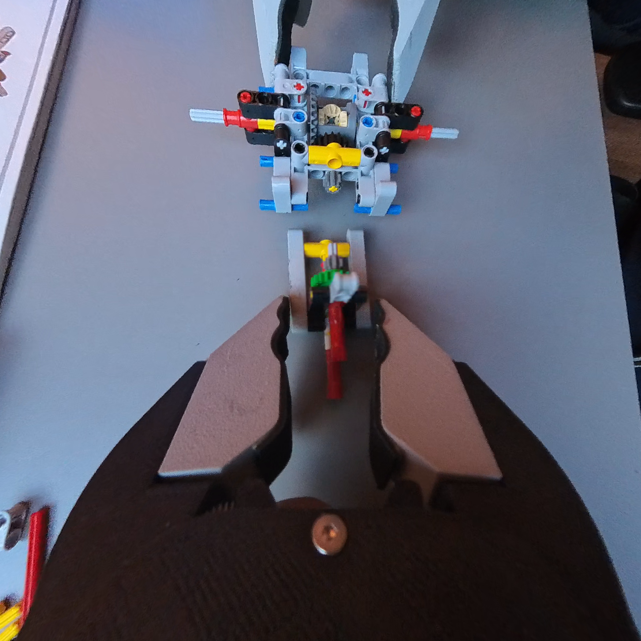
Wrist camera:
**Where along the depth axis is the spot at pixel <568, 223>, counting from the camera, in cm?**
approx. 17.8 cm

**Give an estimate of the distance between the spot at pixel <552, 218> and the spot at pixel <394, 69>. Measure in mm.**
approx. 128 mm

